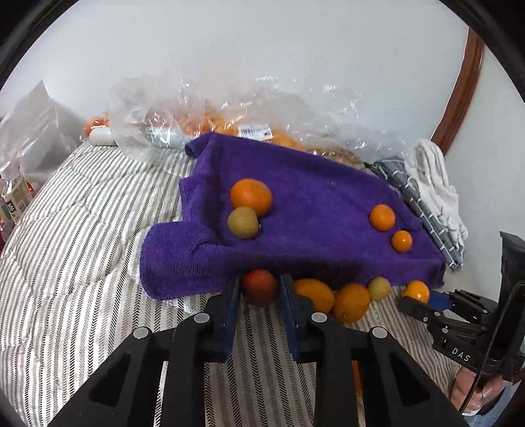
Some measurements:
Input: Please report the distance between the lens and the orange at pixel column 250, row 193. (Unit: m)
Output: Maybe 0.184 m.
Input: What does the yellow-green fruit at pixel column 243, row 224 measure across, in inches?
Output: Something like 1.0 in.
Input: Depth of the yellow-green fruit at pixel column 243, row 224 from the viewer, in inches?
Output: Roughly 6.5 in from the viewpoint.
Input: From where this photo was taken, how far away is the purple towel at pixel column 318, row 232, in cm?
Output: Maybe 21.7 cm.
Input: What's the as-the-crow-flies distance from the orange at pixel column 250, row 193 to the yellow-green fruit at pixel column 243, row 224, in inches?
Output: I'd say 1.4 in.
